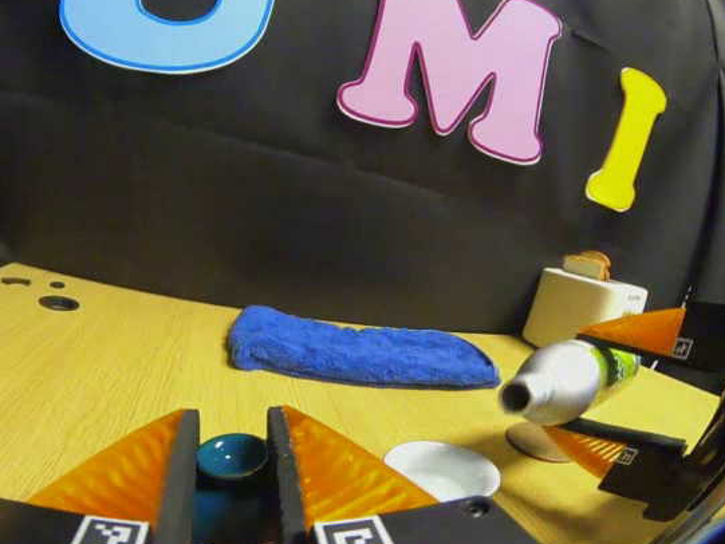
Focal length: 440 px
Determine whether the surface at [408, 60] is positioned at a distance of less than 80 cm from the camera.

Yes.

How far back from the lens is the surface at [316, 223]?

I'd estimate 63.4 cm.

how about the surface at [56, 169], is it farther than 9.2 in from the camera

Yes.

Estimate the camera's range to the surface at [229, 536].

Roughly 9.5 cm from the viewpoint.

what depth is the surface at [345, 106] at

Roughly 57.1 cm.

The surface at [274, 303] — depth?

It's 67.0 cm away.

